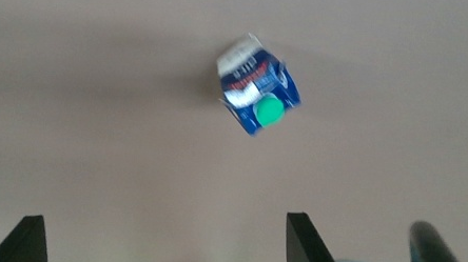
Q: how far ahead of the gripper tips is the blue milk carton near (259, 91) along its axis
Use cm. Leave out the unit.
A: 29.9
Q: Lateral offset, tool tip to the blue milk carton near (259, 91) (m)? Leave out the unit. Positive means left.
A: -0.088
